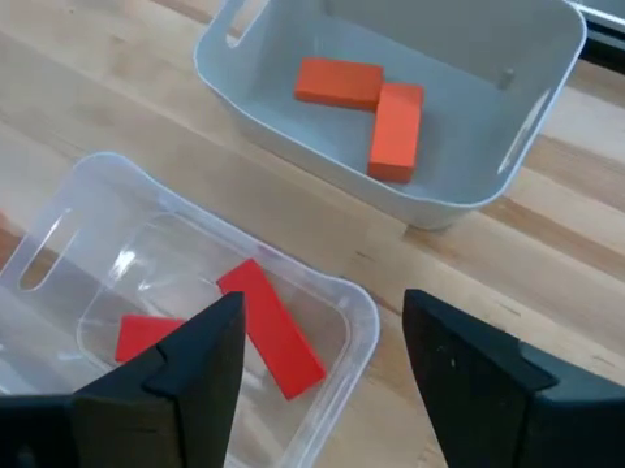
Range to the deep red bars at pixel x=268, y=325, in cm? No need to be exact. 27 cm
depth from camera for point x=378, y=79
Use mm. 309 mm
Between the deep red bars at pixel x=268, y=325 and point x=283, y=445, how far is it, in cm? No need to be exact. 8 cm
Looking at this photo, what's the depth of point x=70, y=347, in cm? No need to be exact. 29 cm
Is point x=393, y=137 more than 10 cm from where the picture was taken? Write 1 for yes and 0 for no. 1
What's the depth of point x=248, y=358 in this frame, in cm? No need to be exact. 28 cm
